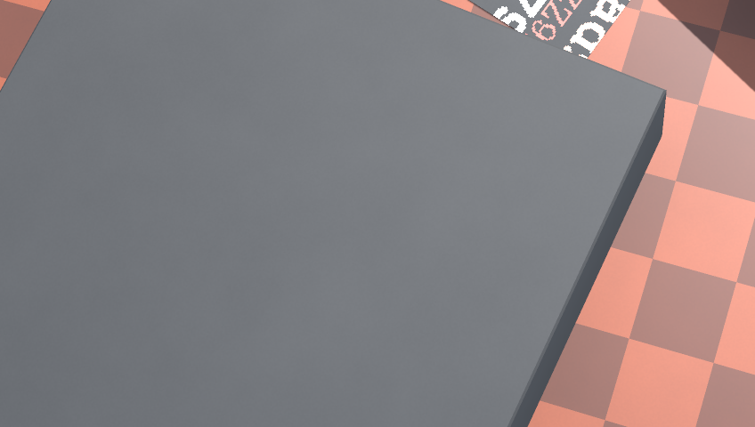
Depth to pixel 496,406, please. (Unit: cm) Answer in a sentence.
In camera coordinates, pixel 496,406 has a depth of 54.6 cm.

How far is pixel 37,375 located from pixel 393,279, in cm? Answer in a sentence.
The segment joining pixel 37,375 and pixel 393,279 has a length of 11.8 cm.

Are the camera and pixel 37,375 more than 30 cm apart?
yes

What's the depth to pixel 48,38, in cm? Answer in a sentence.
The distance from the camera to pixel 48,38 comes out to 60.1 cm.

Give the 3D distance separating pixel 22,286 and pixel 48,38. (Unit: cm) Answer in a sentence.
Measured point to point, pixel 22,286 and pixel 48,38 are 8.7 cm apart.

Let me know the depth of pixel 22,286. (Unit: cm) Answer in a sentence.
The distance from the camera to pixel 22,286 is 57.6 cm.

